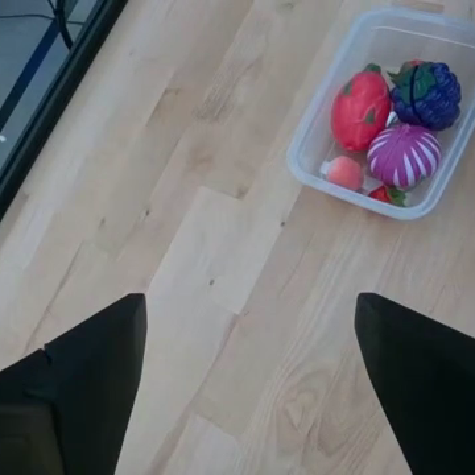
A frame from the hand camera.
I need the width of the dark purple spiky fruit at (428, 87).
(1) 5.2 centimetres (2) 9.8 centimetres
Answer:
1
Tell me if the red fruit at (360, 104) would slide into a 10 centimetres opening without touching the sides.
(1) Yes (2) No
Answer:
1
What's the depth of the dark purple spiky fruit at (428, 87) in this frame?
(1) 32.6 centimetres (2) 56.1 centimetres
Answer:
1
